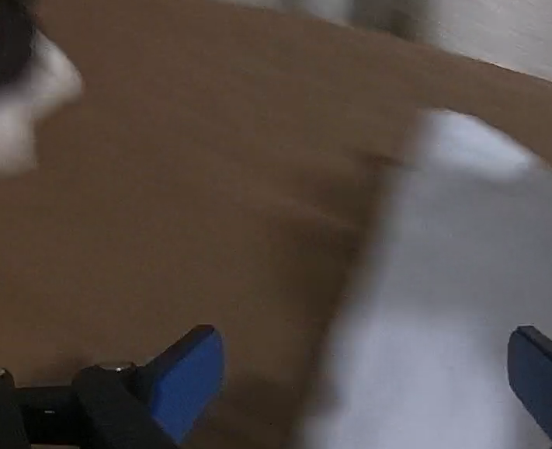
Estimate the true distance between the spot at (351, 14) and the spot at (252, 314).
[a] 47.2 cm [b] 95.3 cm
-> a
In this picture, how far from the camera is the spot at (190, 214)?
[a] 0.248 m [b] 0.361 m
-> b
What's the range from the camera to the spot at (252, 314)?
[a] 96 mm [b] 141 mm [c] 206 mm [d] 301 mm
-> d
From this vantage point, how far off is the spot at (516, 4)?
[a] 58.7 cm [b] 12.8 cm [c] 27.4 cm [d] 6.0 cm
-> a
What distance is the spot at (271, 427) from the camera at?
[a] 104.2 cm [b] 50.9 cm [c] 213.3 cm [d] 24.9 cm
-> d
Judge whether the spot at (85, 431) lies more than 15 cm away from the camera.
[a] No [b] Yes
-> a
